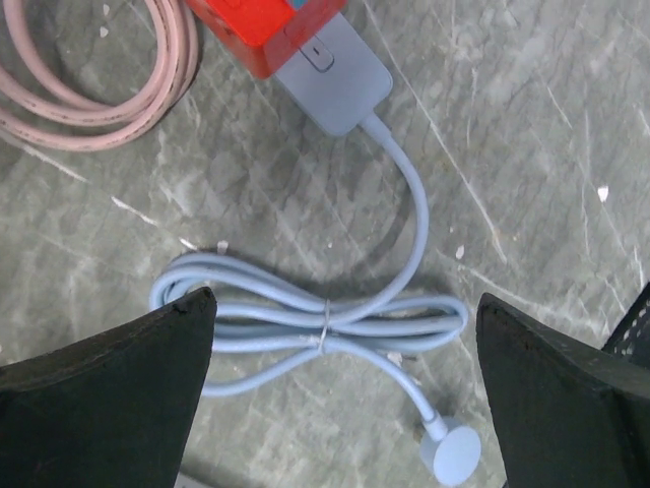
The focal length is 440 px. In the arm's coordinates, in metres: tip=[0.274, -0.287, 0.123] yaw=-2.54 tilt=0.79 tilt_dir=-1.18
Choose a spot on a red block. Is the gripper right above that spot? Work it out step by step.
Red block: pixel (261, 29)
Going straight down, the gripper lands at: (314, 254)
Offset right in the image ~ -0.026 m
Offset up in the image ~ 0.092 m
Image right, in the arm's axes = (cos(yaw), sin(yaw)) = (cos(-2.54), sin(-2.54)) = (-0.824, -0.566)
Image up, in the arm's axes = (-sin(yaw), cos(yaw)) = (0.566, -0.824)
Move = offset right * image right + offset up * image up = -0.026 * (-0.824, -0.566) + 0.092 * (0.566, -0.824) = (0.073, -0.061) m
Target = tip + move = (0.274, -0.287) + (0.073, -0.061) = (0.347, -0.348) m
Distance to move = sqrt(0.073**2 + (-0.061)**2) = 0.095 m
Lined up (within 0.02 m)? 0.095 >= 0.02, so no
